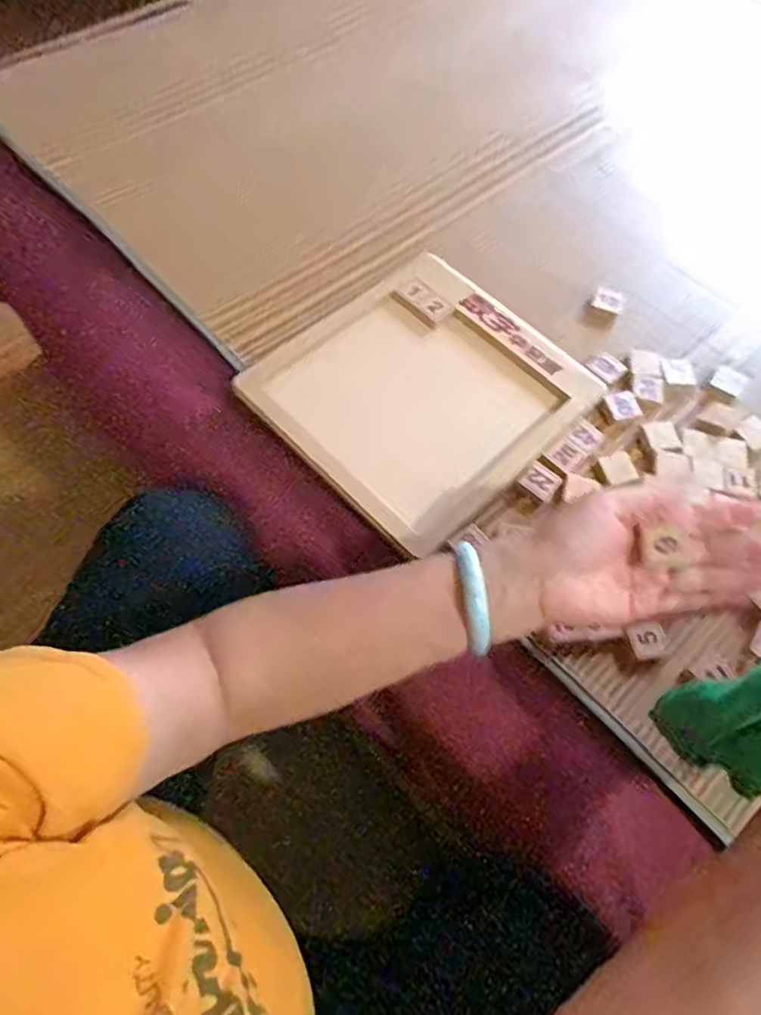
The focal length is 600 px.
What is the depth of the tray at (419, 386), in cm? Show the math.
Endpoints: (335, 311), (515, 482)
Real size ≈ 22.2 cm
Apparent size = √((515 - 335)² + (482 - 311)²) = 248 px
Distance from the camera = focal length · real size / apparent size = 600 · 22.2 / 248 = 53.7 cm
